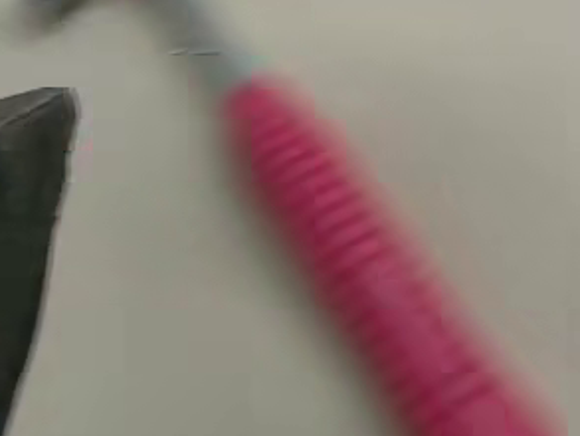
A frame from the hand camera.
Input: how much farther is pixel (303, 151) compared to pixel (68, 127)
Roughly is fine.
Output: About 0.06 m.
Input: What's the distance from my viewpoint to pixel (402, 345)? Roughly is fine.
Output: About 0.14 m.
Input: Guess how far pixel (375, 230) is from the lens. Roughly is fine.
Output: About 0.15 m.
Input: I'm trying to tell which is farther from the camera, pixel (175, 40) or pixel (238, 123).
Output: Pixel (175, 40).
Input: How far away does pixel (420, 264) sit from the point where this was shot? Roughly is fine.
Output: About 0.16 m.
